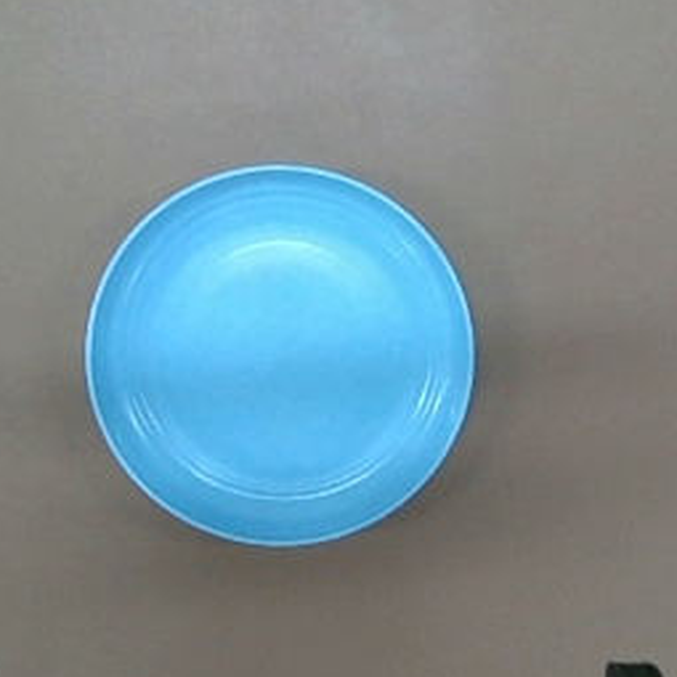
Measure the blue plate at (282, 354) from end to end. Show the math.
Real size ≈ 19.9 cm
Edges: (86, 355), (476, 355)
Size in the image = 476 - 86 = 390 px
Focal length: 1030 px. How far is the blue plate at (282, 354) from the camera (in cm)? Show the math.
Depth = focal length · real size / size in the image = 1030 · 19.9 / 390 = 52.6 cm
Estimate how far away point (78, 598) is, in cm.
56.4
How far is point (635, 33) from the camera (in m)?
0.536
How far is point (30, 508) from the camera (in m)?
0.556
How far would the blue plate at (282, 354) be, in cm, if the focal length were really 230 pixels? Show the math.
Depth = focal length · real size / size in the image = 230 · 19.9 / 390 = 11.7 cm
